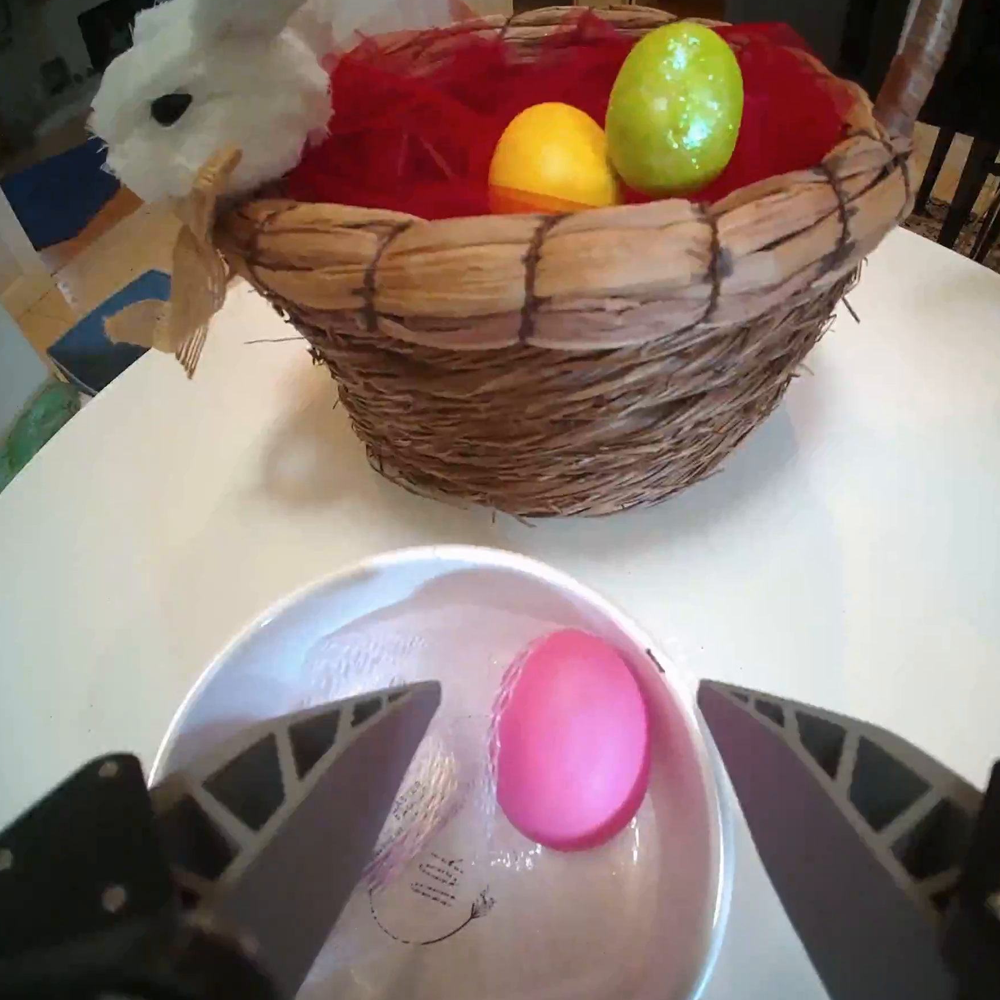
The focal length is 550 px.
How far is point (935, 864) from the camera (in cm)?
6.2
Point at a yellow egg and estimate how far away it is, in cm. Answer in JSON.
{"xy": [547, 163], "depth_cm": 13.7}
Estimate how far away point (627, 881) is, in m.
0.132
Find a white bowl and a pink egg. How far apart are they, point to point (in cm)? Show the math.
White bowl: at (707, 863), depth ~ 11.1 cm
Pink egg: at (572, 741), depth ~ 12.3 cm
Gap in the image plane ~ 3.7 cm
Depth gap = 12.3 - 11.1 = 1.2 cm
Distance = sqrt(gap in the image plane**2 + depth gap**2) = sqrt(3.7**2 + 1.2**2) = 3.9 cm
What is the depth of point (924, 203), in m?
1.849
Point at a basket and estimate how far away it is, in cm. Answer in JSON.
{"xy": [572, 384], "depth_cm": 14.2}
